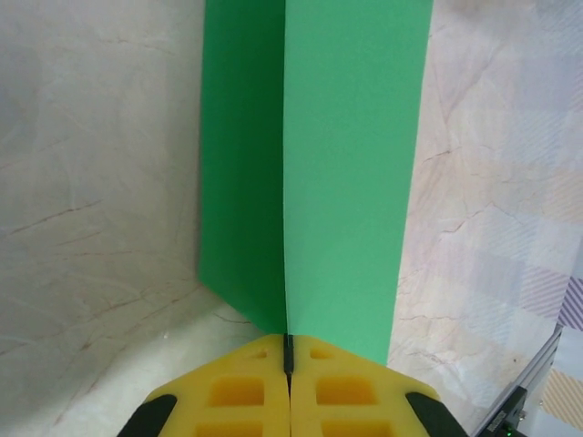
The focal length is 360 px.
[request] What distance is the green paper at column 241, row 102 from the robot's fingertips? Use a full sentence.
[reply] The green paper at column 241, row 102 is located 2.5 inches from the end effector's fingertips.
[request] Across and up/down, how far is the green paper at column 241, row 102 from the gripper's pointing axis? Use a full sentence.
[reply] The alignment correction needed for the green paper at column 241, row 102 in the end effector's frame is 0.4 inches to the left and 2.4 inches up.
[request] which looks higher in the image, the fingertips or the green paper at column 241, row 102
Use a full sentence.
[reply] The green paper at column 241, row 102 is higher in the image.
